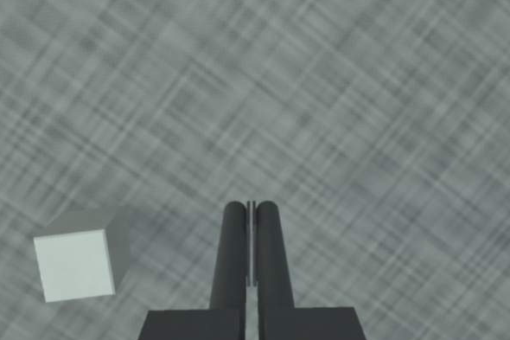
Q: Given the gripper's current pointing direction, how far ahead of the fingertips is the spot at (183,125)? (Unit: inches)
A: approximately 1.2in
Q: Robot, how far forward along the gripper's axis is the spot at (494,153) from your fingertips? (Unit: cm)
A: approximately 3.3cm
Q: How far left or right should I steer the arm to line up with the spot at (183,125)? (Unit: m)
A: left: 0.030m
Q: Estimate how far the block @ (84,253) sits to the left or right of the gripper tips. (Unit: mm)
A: left: 66mm
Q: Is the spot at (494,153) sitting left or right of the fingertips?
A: right
